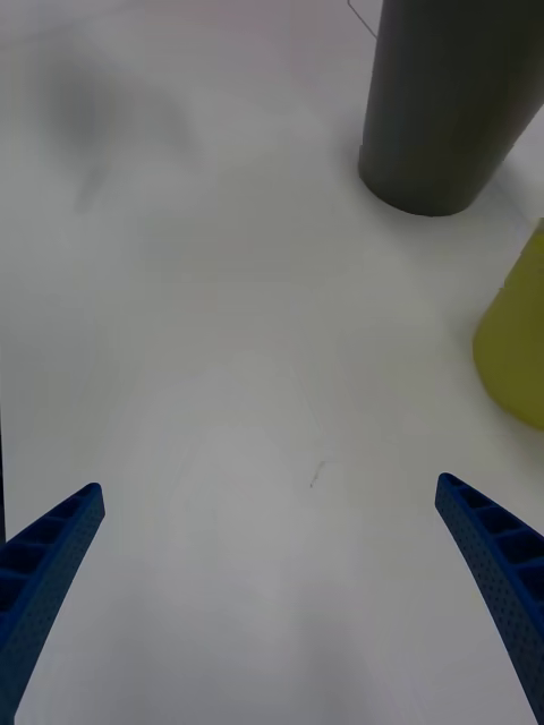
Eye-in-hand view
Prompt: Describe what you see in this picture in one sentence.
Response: Two blue gripper fingers reach in over a smooth whitish surface, with a dark grey cup-like object and a yellow one partly in view on the right.

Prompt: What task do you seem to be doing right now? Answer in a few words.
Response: Possibly approaching cup-like objects

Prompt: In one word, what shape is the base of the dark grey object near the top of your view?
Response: Round

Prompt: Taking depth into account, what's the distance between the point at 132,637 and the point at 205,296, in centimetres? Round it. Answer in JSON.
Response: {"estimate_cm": 29}

